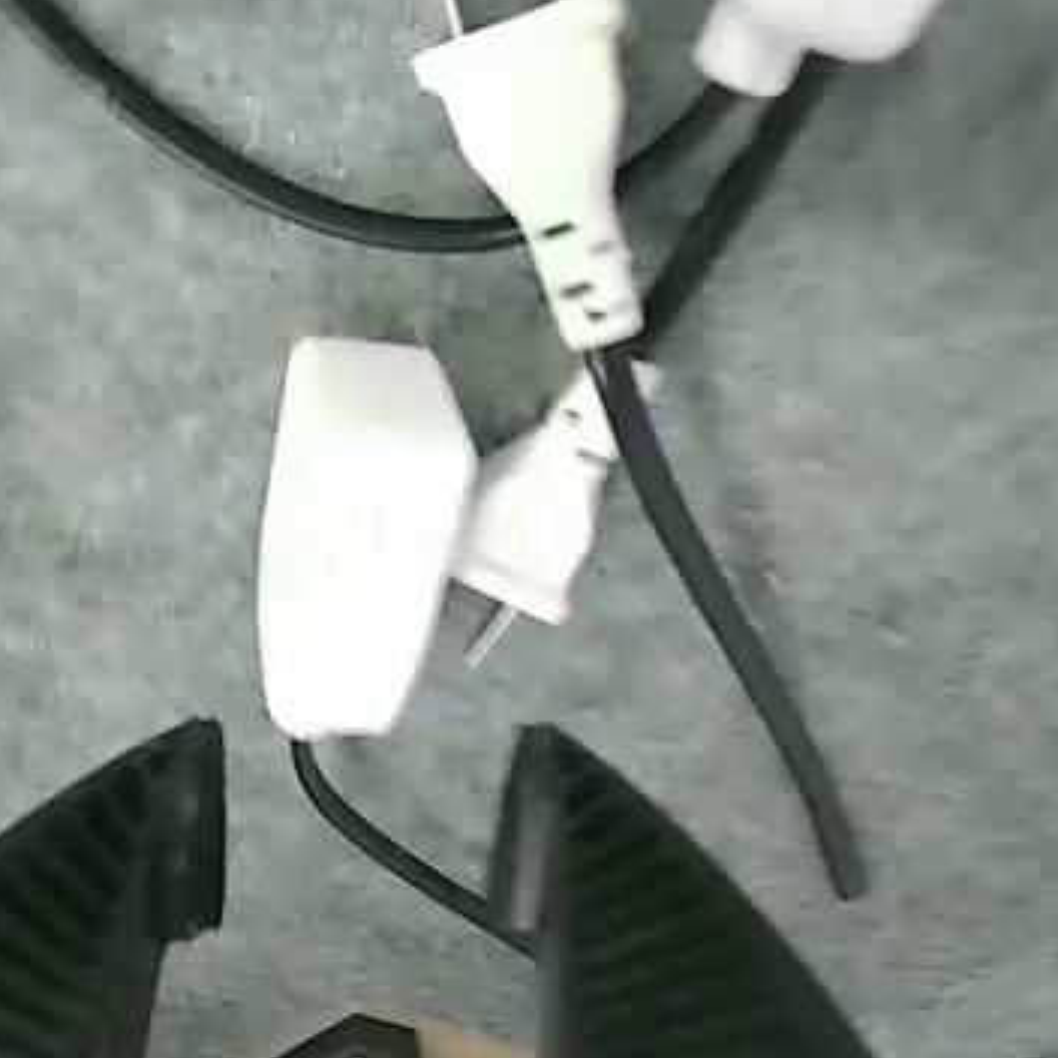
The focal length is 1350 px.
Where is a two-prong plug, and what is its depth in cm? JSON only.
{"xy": [515, 73], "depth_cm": 15.4}
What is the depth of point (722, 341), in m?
0.187
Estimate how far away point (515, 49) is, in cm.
15.3
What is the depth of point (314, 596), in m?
0.175
